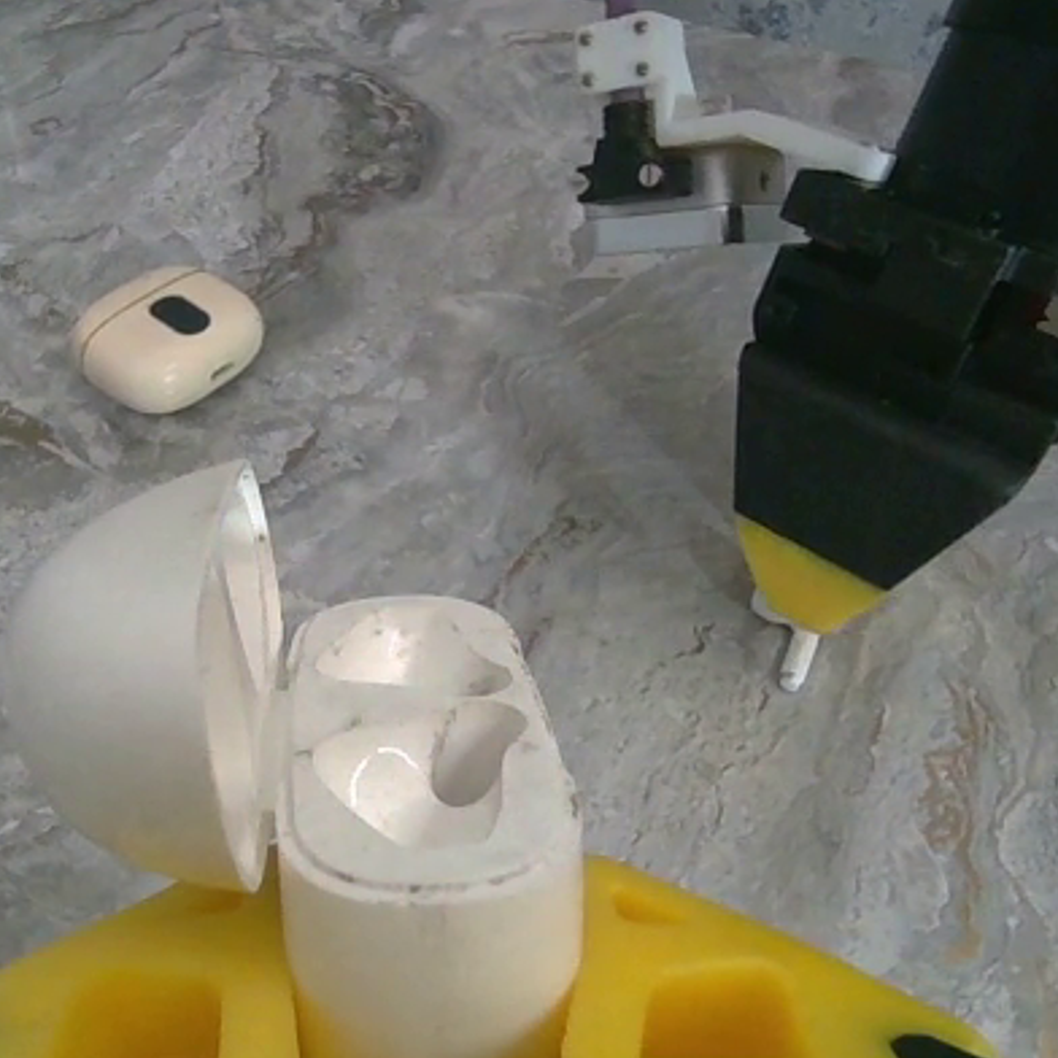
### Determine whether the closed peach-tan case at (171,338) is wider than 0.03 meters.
Yes.

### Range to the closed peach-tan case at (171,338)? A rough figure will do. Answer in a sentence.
Seen from the camera, the closed peach-tan case at (171,338) lies at a depth of 30 centimeters.

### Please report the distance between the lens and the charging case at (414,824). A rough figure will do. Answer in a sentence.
The camera sees the charging case at (414,824) at a depth of 7 centimeters.

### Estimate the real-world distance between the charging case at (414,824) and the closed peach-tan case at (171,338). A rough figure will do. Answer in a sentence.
A straight line from the charging case at (414,824) to the closed peach-tan case at (171,338) would be 26 centimeters long.

